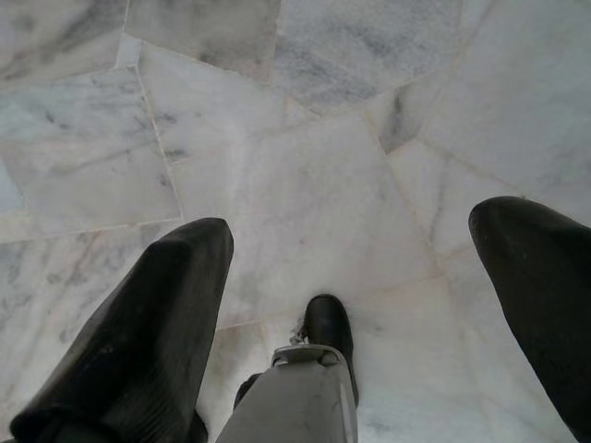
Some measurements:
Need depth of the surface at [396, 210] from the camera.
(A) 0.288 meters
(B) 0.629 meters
(B)
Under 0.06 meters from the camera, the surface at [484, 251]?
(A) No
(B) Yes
(A)
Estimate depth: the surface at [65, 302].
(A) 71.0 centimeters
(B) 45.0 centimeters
(A)
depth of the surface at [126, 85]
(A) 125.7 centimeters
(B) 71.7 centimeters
(B)
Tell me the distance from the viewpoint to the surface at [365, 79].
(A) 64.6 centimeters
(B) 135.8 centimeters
(A)
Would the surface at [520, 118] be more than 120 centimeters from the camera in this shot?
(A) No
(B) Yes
(A)
